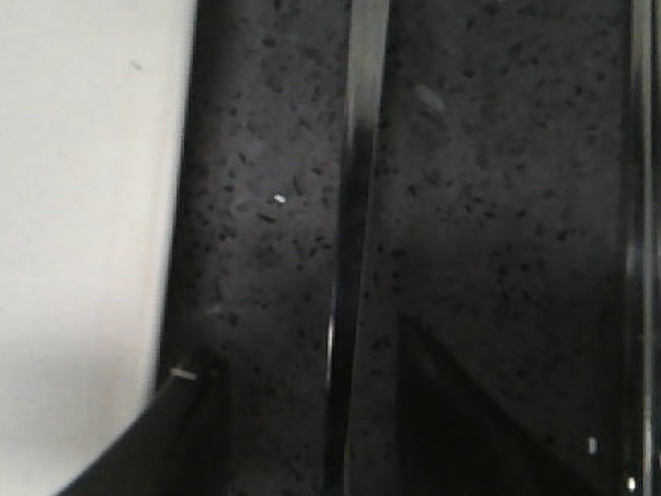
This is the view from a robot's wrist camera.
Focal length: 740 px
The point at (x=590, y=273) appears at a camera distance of 157 mm.
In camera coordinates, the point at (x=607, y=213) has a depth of 157 mm.
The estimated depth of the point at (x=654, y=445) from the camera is 158 mm.
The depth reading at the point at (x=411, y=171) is 153 mm.
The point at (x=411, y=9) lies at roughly 152 mm from the camera.
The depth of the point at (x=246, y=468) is 152 mm.
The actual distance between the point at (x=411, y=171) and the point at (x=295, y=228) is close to 27 mm.
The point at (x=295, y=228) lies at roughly 152 mm from the camera.
